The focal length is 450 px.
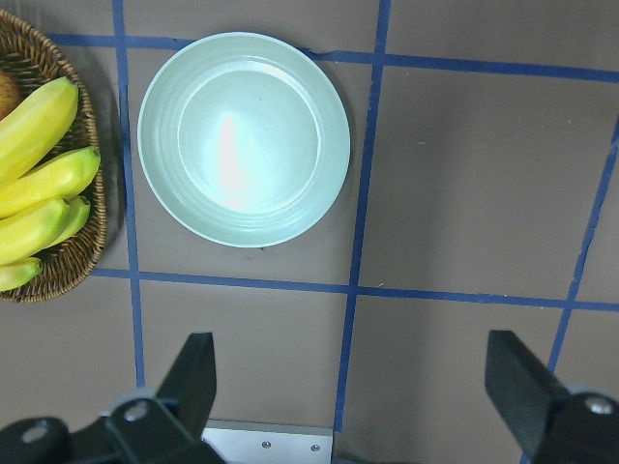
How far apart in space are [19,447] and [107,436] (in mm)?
16

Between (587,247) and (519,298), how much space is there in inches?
3.38

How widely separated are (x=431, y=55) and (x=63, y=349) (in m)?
0.509

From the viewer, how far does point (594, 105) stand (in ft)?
1.395

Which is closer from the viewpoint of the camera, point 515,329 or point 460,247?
point 460,247

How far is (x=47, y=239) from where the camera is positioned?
1.296 feet

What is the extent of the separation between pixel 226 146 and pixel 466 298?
11.78 inches

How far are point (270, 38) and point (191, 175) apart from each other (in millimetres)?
150

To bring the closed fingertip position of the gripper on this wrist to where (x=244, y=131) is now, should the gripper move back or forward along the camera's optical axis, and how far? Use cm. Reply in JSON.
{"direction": "forward", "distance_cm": 27.3}

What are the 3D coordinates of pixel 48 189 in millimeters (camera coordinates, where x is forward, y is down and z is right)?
(391, -35, -232)

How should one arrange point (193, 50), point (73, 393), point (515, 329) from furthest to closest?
1. point (73, 393)
2. point (515, 329)
3. point (193, 50)

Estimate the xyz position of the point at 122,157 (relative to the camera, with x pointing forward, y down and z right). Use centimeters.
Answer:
(44.7, -7.3, -19.3)

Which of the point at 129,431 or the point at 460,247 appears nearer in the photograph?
the point at 129,431

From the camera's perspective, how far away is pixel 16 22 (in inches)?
14.80

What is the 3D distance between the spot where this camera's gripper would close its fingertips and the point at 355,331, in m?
0.358

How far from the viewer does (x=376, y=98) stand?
0.425 metres

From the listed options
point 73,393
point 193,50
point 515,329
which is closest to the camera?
point 193,50

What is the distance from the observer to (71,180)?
15.34 inches

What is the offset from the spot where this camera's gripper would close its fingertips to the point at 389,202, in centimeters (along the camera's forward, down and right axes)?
(29.9, -6.7, 6.1)

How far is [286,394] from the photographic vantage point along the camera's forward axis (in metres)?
0.537

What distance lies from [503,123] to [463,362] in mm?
269

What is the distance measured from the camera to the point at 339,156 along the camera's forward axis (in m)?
0.425

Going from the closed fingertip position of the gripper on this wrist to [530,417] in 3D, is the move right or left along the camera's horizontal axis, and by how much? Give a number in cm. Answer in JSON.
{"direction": "right", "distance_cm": 4.2}

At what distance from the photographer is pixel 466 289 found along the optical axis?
0.489 meters

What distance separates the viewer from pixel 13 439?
0.297ft

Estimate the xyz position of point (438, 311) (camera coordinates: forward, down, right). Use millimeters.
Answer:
(499, 89, 134)

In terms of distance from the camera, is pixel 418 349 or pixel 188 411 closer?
pixel 188 411
